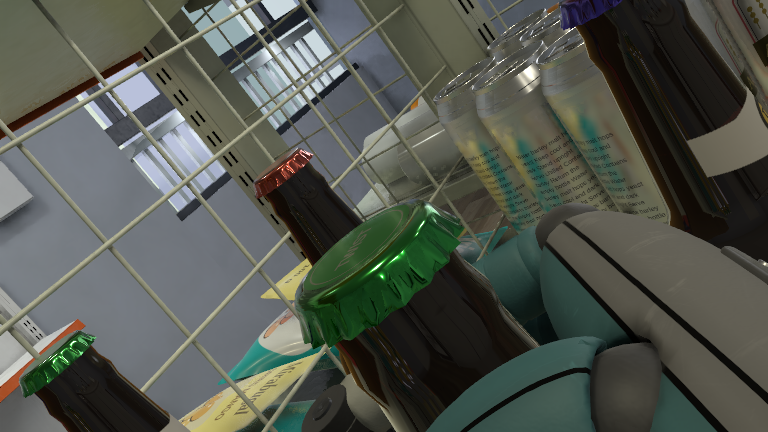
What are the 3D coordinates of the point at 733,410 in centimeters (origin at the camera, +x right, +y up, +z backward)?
(3.1, -1.7, -6.3)

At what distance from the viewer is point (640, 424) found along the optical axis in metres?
0.072

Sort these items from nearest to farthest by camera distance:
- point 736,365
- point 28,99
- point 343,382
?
point 736,365, point 343,382, point 28,99

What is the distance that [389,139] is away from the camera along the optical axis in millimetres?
959

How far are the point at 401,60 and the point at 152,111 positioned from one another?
2.973m

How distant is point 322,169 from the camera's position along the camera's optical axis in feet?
12.907

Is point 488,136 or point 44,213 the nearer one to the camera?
point 488,136

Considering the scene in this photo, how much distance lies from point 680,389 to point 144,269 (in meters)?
3.112

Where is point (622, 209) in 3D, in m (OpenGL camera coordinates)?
(0.142, 0.004, -0.422)

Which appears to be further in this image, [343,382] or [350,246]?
[343,382]

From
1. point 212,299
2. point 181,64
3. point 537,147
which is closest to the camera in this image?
point 537,147

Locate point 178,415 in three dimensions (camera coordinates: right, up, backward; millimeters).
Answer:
(-837, -813, -2887)

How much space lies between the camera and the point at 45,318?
265.0 cm

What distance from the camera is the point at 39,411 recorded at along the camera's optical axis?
2487 millimetres

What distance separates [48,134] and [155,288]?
763mm

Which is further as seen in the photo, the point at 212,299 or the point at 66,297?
the point at 212,299

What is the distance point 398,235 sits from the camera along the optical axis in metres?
0.102

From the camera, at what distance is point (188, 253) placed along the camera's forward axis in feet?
10.390

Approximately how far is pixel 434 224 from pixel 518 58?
0.395 m

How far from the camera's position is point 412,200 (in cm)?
11.4

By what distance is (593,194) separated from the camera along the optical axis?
17.75 inches

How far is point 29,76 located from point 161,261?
2.644 m

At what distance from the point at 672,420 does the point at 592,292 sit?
0.086 feet
